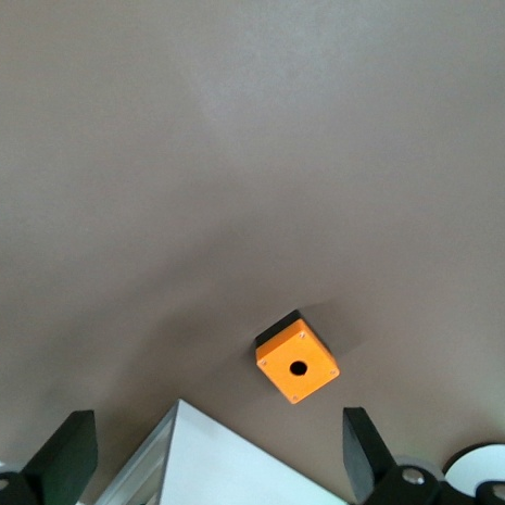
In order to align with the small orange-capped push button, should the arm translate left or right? My answer: right.
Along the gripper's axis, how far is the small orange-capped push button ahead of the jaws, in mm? 347 millimeters from the fingertips.
